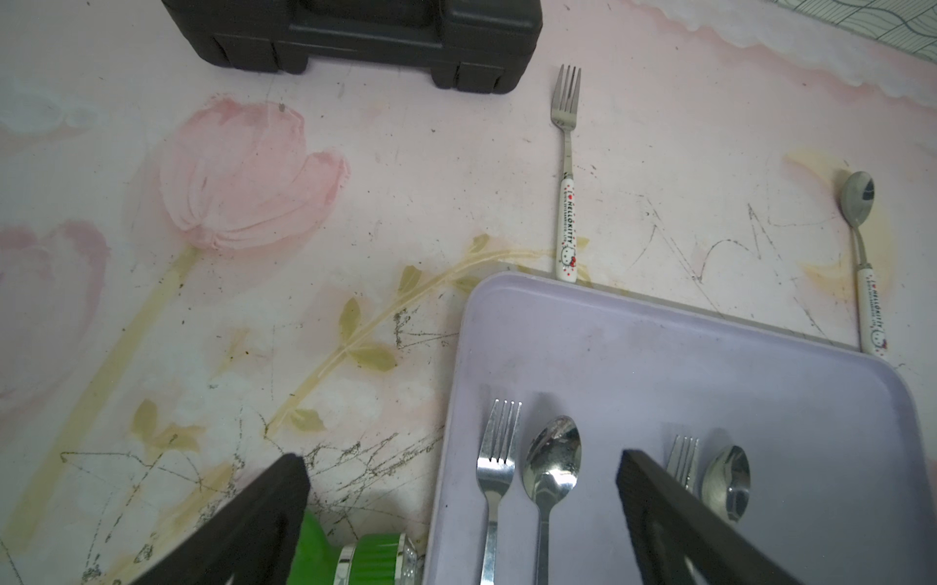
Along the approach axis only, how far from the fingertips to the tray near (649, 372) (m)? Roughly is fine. 0.13 m
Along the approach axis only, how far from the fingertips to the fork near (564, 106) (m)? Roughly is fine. 0.26 m
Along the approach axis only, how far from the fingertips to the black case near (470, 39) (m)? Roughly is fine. 0.20 m
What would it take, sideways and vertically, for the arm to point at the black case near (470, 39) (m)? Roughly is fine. 0.00 m right and 0.13 m up
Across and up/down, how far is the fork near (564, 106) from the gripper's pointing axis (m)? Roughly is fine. 0.09 m right and 0.09 m up
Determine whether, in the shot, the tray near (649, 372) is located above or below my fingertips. above
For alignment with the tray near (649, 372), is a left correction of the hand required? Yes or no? no
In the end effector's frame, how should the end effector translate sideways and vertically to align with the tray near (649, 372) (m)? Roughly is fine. 0.14 m right and 0.07 m down
